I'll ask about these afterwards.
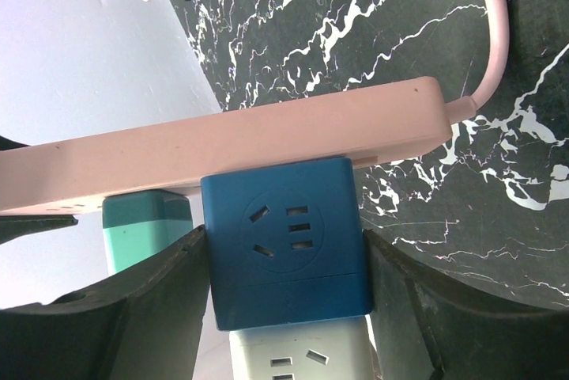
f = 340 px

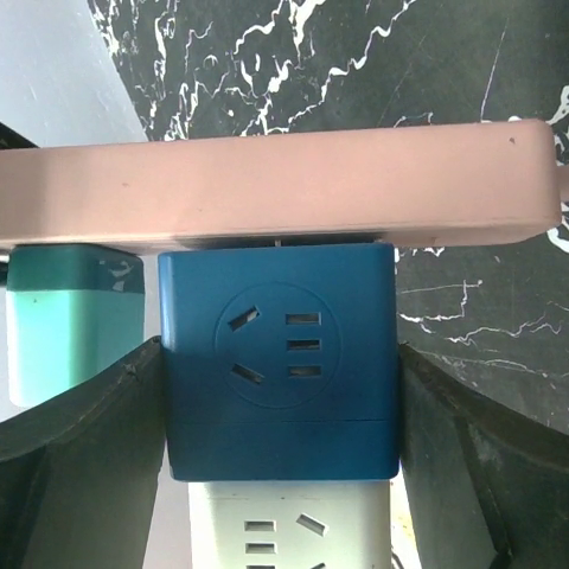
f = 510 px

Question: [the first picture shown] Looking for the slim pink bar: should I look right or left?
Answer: right

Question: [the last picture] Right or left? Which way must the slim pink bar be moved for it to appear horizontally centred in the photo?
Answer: left

